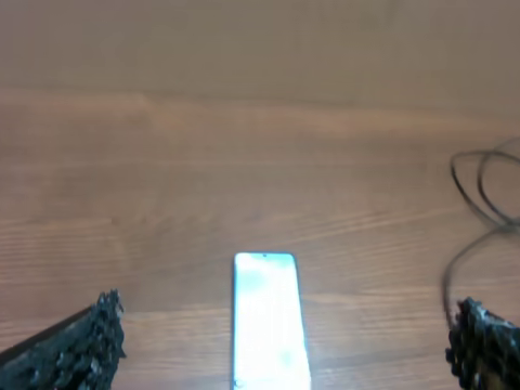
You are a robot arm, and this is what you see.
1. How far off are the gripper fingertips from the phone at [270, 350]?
around 29.8 centimeters
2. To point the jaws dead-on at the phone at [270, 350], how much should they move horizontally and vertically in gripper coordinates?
2.2 centimeters to the left / 23.2 centimeters down
